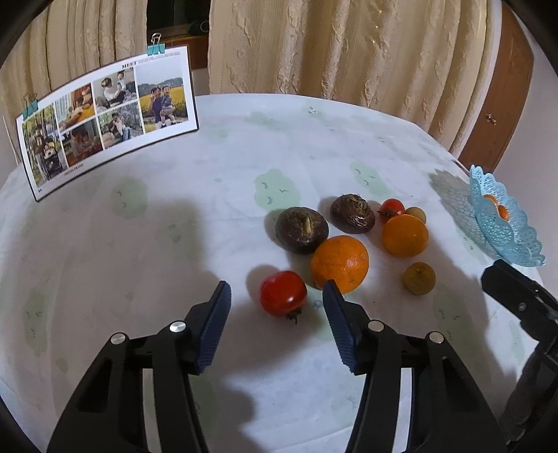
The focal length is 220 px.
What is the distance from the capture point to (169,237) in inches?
6.13

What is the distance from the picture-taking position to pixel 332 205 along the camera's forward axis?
18.1 centimetres

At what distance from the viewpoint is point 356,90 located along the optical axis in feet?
1.816

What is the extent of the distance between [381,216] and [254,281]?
0.134 m

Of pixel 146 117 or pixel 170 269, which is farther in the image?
pixel 146 117

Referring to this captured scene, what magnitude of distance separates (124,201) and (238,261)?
0.138 meters

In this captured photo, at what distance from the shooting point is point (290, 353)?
4.42 inches

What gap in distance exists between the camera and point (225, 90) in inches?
20.22

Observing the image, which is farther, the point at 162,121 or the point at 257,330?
the point at 162,121

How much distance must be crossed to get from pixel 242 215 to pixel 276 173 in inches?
2.75

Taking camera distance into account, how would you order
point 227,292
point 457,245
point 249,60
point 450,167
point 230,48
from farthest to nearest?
point 249,60
point 230,48
point 450,167
point 457,245
point 227,292

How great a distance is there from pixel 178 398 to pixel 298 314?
0.300 feet

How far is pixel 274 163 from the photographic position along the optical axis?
0.234 meters

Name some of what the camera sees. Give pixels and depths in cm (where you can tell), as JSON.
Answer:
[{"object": "wooden door", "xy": [502, 104]}, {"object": "photo calendar", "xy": [104, 115]}, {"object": "small red tomato", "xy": [392, 208], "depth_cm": 17.9}]

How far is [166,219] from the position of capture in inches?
6.56

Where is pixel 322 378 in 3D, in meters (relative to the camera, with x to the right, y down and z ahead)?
(0.027, 0.088, 0.103)

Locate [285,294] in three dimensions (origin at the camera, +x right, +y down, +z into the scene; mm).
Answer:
(5, 36, 116)

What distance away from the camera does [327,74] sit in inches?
18.46
